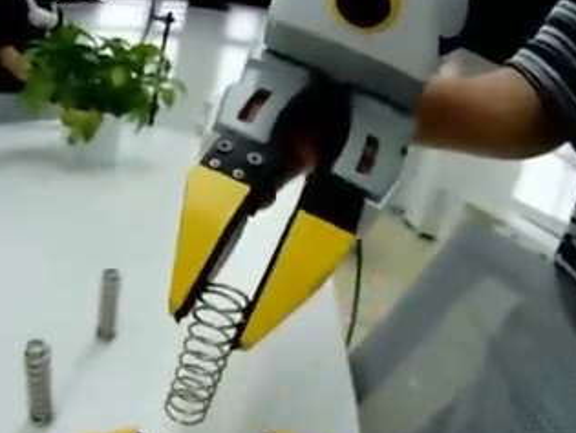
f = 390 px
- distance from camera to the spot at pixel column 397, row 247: 3.80 m
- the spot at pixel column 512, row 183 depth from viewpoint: 3.64 m
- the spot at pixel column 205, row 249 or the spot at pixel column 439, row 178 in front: the spot at pixel column 205, row 249
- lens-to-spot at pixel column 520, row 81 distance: 0.31 m
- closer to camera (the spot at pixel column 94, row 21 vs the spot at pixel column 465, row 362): the spot at pixel column 465, row 362
